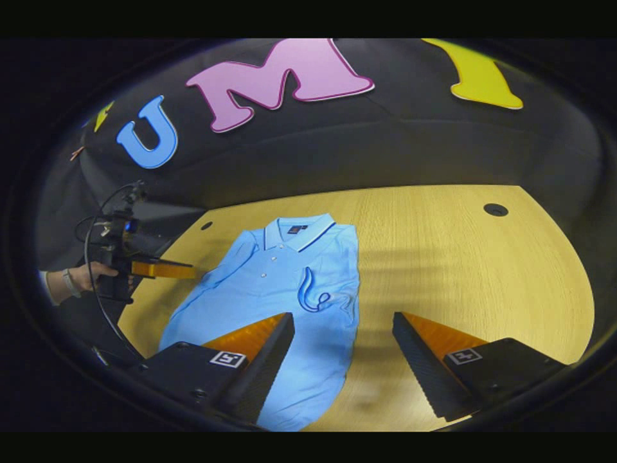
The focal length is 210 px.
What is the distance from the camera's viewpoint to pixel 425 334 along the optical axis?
0.095 m

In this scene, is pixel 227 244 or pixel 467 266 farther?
pixel 227 244

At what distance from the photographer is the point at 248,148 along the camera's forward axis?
0.513m

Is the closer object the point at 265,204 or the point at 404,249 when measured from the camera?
the point at 404,249

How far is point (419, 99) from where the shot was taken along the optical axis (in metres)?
0.305

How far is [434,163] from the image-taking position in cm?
42.7

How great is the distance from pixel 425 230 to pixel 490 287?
7.24 inches

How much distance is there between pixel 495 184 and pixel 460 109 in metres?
0.276

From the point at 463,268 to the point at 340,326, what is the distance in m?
0.218

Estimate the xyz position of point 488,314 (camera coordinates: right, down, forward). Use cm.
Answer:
(23.9, 12.9, 17.7)

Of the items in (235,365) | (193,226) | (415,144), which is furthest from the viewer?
(193,226)

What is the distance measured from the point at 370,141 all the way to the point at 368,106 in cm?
10.2

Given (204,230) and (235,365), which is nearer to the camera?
(235,365)

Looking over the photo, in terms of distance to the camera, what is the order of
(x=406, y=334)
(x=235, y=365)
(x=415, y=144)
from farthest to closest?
(x=415, y=144), (x=406, y=334), (x=235, y=365)

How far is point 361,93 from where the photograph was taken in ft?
1.098

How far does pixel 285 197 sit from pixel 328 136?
27.6cm

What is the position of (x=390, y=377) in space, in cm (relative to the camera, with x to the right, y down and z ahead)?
(8.9, 19.9, 17.3)

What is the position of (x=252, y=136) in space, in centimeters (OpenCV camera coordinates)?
(-15.9, -28.4, 48.3)

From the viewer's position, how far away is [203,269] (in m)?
0.499

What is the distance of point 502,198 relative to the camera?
33.8 cm

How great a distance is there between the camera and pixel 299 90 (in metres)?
0.355

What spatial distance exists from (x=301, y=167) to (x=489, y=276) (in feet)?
1.735

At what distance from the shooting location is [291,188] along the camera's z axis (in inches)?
24.38
